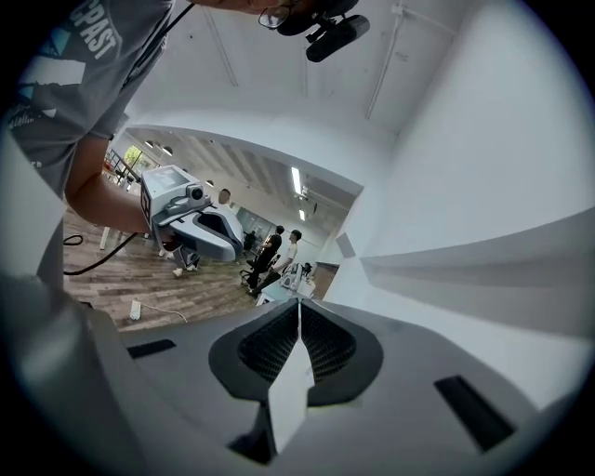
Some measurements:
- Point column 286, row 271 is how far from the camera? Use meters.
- 2.12 m
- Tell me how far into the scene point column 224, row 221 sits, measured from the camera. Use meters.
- 0.20 m
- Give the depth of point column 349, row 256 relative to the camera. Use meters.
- 1.22 m
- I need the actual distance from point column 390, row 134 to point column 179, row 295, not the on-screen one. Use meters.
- 3.33 m
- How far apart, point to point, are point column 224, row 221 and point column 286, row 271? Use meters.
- 2.01 m
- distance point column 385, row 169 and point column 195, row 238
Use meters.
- 1.60 m
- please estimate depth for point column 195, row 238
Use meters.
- 0.16 m
